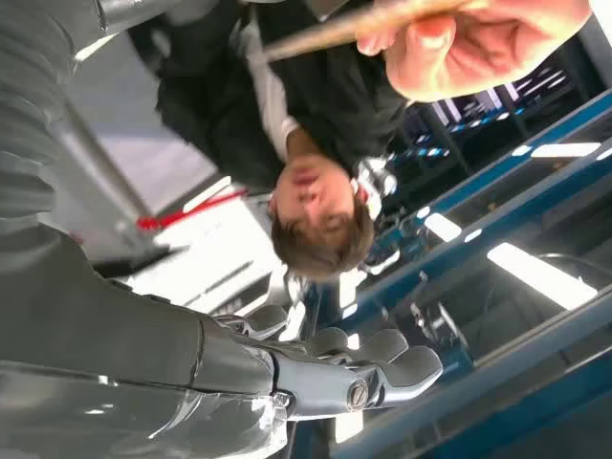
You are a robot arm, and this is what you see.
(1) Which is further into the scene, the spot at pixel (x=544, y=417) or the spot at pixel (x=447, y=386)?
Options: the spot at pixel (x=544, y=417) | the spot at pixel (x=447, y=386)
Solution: the spot at pixel (x=447, y=386)
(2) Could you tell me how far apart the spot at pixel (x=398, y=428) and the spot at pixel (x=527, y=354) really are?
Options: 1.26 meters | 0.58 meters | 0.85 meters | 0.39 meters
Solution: 0.85 meters
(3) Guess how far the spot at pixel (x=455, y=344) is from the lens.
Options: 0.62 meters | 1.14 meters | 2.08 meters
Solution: 2.08 meters
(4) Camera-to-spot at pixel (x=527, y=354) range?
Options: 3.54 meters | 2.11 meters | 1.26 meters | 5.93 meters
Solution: 2.11 meters
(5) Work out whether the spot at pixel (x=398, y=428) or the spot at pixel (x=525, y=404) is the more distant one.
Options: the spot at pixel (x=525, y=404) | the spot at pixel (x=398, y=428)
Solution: the spot at pixel (x=398, y=428)
